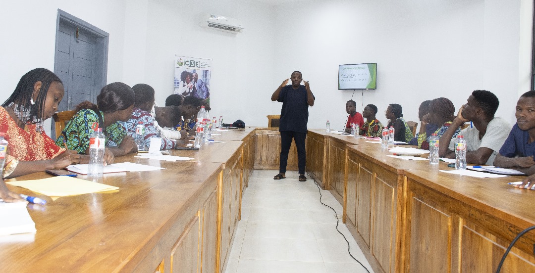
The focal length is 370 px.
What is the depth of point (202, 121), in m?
3.327
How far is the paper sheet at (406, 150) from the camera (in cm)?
282.0
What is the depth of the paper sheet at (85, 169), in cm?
145.9
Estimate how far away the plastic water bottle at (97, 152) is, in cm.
142.6
